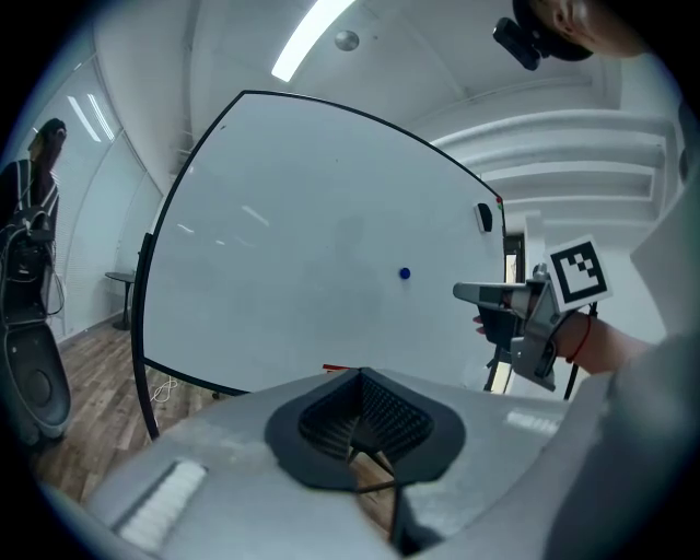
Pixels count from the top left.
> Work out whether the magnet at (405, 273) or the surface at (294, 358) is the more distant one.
the magnet at (405, 273)
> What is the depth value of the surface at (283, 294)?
~0.343 m
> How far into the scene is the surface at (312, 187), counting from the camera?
~0.369 m
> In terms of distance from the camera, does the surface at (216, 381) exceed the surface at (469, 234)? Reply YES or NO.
NO
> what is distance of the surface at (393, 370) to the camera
~0.403 m
